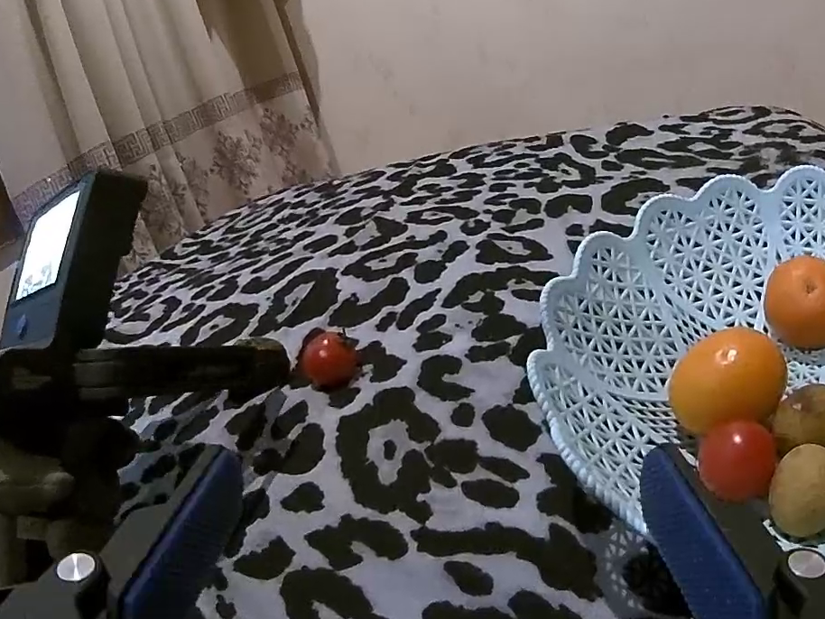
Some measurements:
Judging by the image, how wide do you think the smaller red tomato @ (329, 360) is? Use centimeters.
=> 3.1cm
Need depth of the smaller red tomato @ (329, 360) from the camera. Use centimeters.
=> 28.6cm
